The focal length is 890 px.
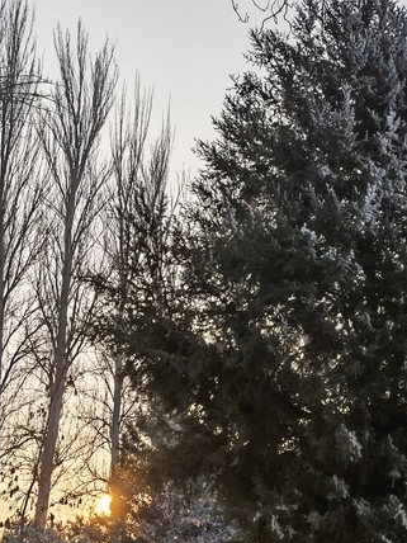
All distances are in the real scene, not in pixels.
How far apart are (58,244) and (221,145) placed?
1747 cm

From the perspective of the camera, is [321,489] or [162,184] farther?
[162,184]

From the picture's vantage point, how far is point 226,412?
4.65 meters

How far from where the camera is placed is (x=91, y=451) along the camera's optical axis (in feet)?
70.6

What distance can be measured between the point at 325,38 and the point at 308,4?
3.73ft

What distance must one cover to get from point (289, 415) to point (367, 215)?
3.69ft

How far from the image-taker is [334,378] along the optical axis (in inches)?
170

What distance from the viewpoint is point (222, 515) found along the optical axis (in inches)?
188

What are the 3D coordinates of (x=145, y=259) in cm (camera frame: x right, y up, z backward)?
(-33, 6, -515)

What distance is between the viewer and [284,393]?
466 centimetres

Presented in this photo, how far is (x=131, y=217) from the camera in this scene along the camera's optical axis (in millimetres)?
5188

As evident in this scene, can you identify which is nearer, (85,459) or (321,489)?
(321,489)

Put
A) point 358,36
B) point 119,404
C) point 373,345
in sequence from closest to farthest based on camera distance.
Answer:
1. point 373,345
2. point 358,36
3. point 119,404

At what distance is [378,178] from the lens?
4422 millimetres

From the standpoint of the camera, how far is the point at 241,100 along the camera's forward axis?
5.42m

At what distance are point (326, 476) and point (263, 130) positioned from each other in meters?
2.00

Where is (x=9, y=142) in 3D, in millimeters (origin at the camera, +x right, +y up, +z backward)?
(-4635, 3071, -22393)

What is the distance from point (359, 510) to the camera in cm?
408

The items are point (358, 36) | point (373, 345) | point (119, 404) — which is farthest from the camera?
point (119, 404)

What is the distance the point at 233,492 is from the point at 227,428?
0.35 metres

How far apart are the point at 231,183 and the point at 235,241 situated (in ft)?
2.49

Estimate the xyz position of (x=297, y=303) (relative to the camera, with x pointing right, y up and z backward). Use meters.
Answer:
(0.48, -0.17, -4.53)

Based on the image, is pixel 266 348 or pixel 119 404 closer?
pixel 266 348
